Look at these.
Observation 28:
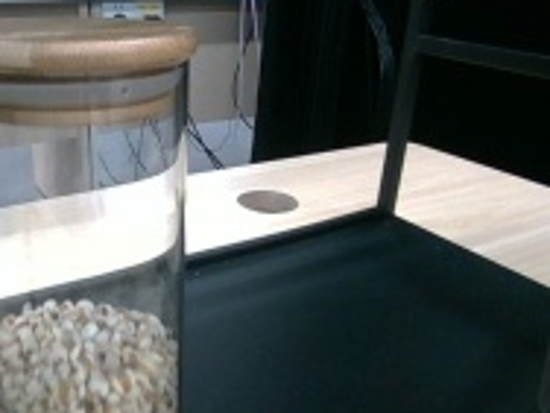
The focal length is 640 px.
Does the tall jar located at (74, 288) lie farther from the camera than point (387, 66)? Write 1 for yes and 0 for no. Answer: 0
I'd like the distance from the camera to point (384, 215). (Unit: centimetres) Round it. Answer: 53 centimetres.
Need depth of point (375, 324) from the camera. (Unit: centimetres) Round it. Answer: 38 centimetres.
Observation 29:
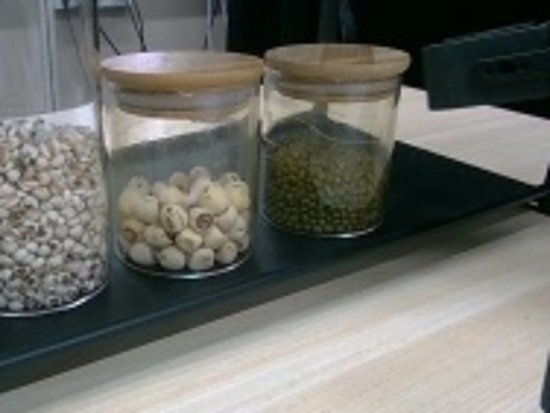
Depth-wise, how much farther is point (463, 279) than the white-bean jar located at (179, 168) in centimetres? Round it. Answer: 6 centimetres.
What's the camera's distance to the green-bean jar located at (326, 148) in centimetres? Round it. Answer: 34 centimetres.
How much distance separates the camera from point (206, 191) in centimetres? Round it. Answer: 29 centimetres.
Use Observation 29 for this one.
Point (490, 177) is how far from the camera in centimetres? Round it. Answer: 48 centimetres.
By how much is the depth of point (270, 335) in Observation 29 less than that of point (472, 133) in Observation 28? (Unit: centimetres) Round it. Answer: 86 centimetres.
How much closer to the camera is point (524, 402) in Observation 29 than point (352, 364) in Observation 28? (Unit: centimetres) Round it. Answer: 8 centimetres.
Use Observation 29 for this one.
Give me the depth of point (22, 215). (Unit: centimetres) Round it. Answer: 23 centimetres.
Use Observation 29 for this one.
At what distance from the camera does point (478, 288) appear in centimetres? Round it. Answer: 34 centimetres.
